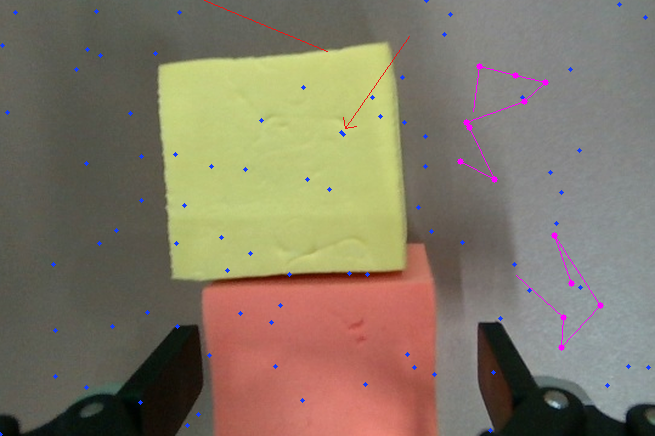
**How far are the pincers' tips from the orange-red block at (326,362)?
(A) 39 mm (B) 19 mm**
(A)

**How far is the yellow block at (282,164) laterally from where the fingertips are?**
Left: 13 mm

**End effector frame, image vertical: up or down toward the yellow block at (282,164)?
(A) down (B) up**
(B)

